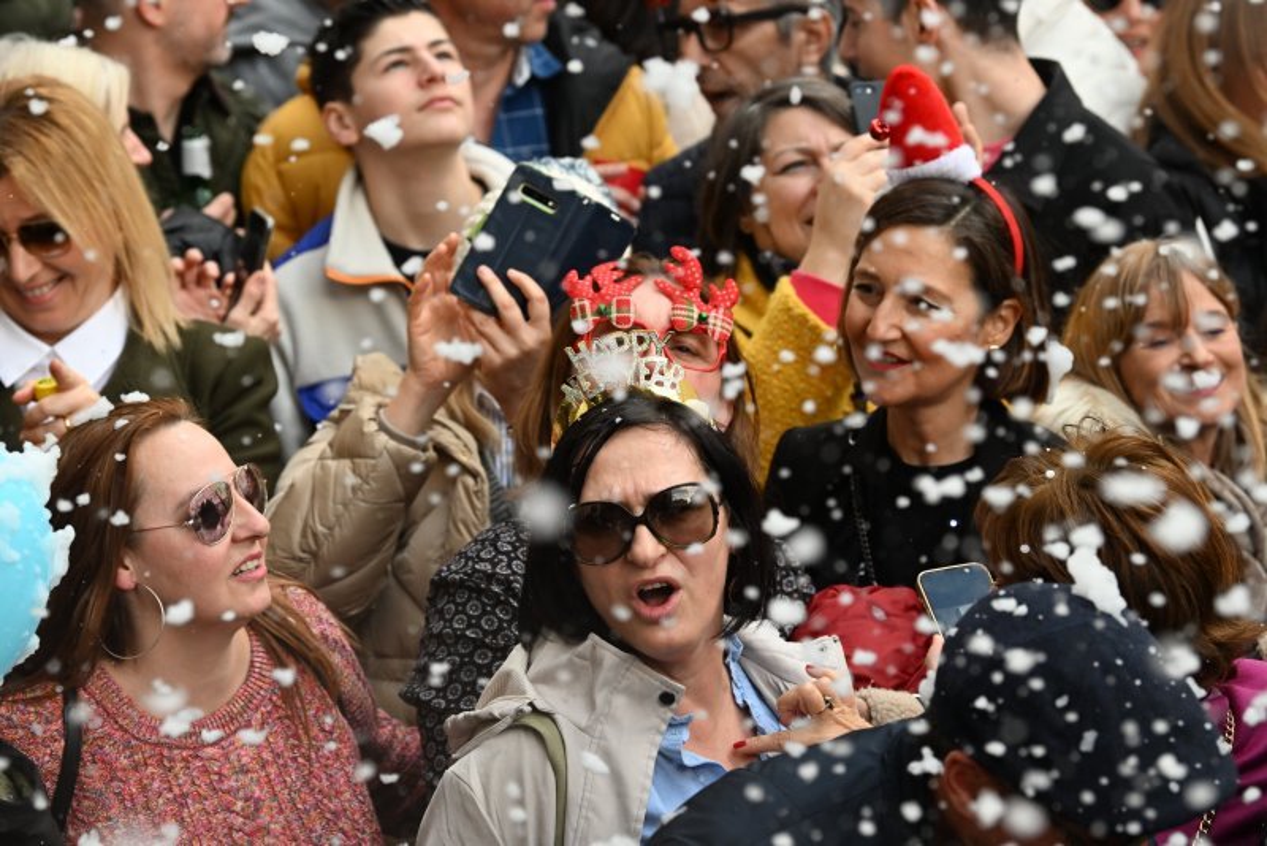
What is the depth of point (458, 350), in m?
9.562
